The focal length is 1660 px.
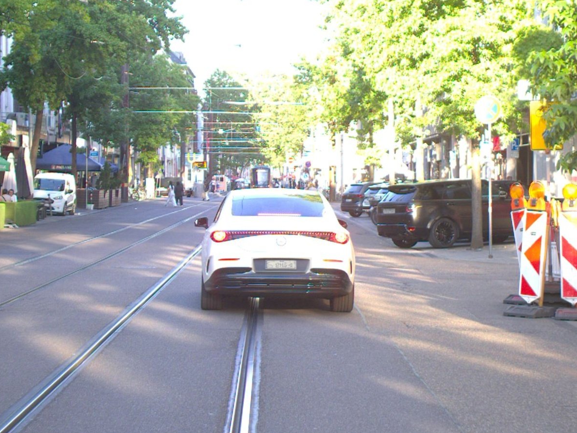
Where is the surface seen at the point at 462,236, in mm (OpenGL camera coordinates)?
(4377, -496, -41876)

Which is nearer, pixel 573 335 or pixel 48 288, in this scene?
pixel 573 335

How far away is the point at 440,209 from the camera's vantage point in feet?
137

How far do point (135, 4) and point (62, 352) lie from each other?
5464 cm

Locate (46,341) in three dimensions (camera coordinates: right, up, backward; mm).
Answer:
(-2286, -1170, -15697)

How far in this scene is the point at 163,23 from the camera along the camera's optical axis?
67150 millimetres

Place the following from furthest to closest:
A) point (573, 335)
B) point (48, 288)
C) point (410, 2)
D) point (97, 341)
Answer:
1. point (410, 2)
2. point (48, 288)
3. point (573, 335)
4. point (97, 341)

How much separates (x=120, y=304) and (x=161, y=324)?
301cm

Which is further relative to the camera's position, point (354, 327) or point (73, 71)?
point (73, 71)

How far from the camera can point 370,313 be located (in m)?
19.7

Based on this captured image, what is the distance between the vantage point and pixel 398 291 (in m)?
23.6

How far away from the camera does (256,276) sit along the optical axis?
18.6 metres

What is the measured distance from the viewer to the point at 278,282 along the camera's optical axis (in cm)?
1855

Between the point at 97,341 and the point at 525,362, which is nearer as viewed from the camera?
the point at 525,362

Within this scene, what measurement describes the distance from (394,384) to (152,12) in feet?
182

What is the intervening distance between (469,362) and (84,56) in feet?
181

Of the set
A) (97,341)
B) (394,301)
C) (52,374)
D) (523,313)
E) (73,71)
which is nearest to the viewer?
(52,374)

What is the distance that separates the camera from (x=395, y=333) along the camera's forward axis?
1746cm

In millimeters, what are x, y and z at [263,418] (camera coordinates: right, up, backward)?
(-161, -1303, -10809)

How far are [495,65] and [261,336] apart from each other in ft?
81.9

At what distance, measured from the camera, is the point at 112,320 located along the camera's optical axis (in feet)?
60.4

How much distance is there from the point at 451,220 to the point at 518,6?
5.57 meters

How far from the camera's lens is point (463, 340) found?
54.9ft
